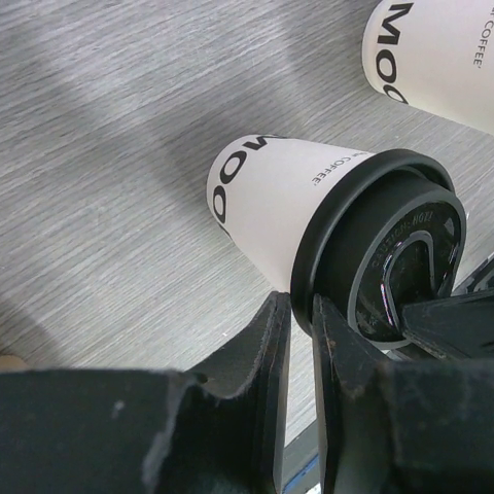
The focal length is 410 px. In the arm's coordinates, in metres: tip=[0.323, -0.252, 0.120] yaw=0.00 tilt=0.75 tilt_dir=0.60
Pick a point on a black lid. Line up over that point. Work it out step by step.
Black lid: pixel (390, 257)
Spot straight below the gripper: (266, 274)
Gap right in the picture ≈ 0.032 m
Gap up in the picture ≈ 0.013 m
Picture right, in the arm's axes = (cos(yaw), sin(yaw)) = (cos(0.00), sin(0.00)) = (1.000, 0.000)
Picture up, in the arm's axes = (-sin(yaw), cos(yaw)) = (0.000, 1.000)
Move = gap right × picture right + gap up × picture up = 0.032 × (1.000, 0.000) + 0.013 × (0.000, 1.000) = (0.032, 0.013) m
Goal = tip + move = (0.323, -0.252) + (0.032, 0.013) = (0.355, -0.239) m
Distance to move = √(0.032² + 0.013²) = 0.035 m
Lined up before the move (within 0.02 m)? 0.035 ≥ 0.02, so no
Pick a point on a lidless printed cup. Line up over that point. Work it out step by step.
Lidless printed cup: pixel (472, 62)
Spot straight below the gripper: (266, 274)
Gap right in the picture ≈ 0.116 m
Gap up in the picture ≈ 0.077 m
Picture right, in the arm's axes = (cos(yaw), sin(yaw)) = (cos(0.00), sin(0.00)) = (1.000, 0.000)
Picture up, in the arm's axes = (-sin(yaw), cos(yaw)) = (0.000, 1.000)
Move = gap right × picture right + gap up × picture up = 0.116 × (1.000, 0.000) + 0.077 × (0.000, 1.000) = (0.116, 0.077) m
Goal = tip + move = (0.323, -0.252) + (0.116, 0.077) = (0.439, -0.175) m
Distance to move = √(0.116² + 0.077²) = 0.139 m
Lined up before the move (within 0.02 m)? 0.139 ≥ 0.02, so no
